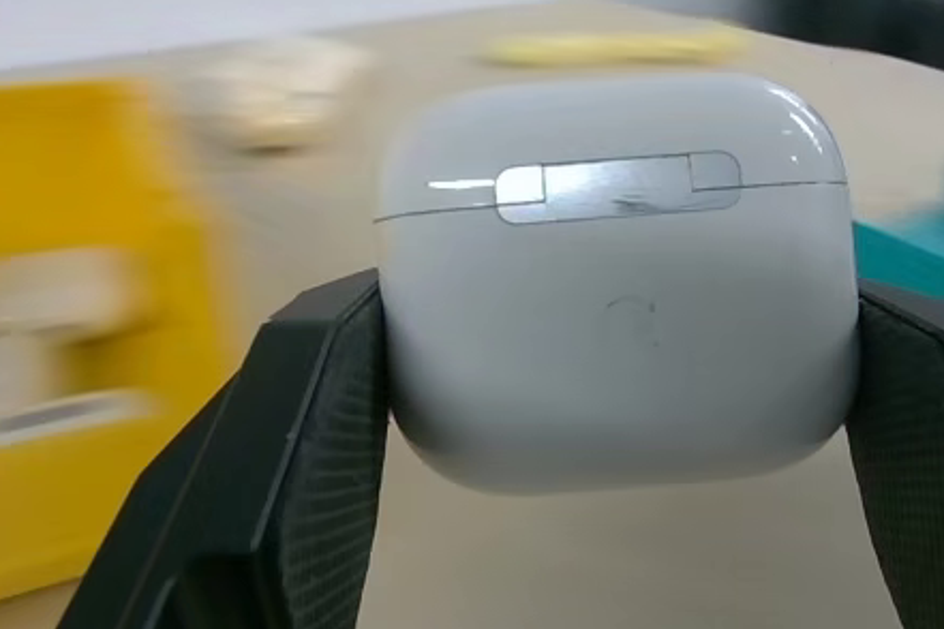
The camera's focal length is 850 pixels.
The distance from the camera to the white case seen at [617, 255] is 8.8 cm.
A gripper closing on the white case seen at [617, 255] needs an opening of about 5.0 cm.
